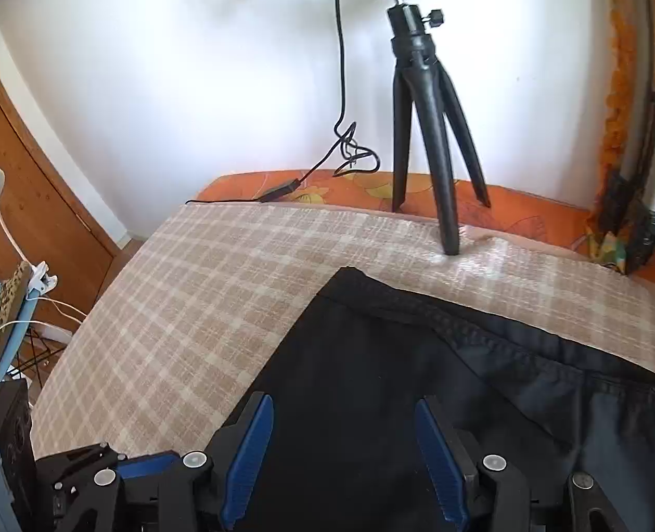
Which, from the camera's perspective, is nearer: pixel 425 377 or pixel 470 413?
pixel 470 413

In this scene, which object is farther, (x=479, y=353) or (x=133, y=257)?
(x=133, y=257)

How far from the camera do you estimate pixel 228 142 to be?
518 millimetres

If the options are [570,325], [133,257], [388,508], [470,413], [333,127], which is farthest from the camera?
[133,257]

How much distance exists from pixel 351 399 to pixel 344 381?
1.4 centimetres

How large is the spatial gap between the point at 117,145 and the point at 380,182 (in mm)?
838

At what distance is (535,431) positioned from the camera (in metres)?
0.131

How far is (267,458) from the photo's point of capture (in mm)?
178

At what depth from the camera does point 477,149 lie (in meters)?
0.296

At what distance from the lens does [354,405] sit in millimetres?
184

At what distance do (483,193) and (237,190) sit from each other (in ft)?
1.264

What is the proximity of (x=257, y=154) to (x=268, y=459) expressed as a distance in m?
0.460

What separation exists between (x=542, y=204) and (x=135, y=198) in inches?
47.95

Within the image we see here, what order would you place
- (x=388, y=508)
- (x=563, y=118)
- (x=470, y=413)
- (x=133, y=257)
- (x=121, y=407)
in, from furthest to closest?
(x=133, y=257) → (x=121, y=407) → (x=563, y=118) → (x=470, y=413) → (x=388, y=508)

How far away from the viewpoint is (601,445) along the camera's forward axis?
0.359 feet

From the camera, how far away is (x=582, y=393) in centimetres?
12.8

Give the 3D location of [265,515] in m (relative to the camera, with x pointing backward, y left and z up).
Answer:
(-0.150, 0.041, -0.150)

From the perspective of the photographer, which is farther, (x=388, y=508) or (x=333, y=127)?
(x=333, y=127)

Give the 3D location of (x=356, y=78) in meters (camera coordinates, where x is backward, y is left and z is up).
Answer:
(-0.313, -0.029, 0.210)

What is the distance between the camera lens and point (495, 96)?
0.241m

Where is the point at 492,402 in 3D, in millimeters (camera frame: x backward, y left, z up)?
(-153, -95, -75)

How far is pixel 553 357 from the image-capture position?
5.79 inches

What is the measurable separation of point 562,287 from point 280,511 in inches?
10.03
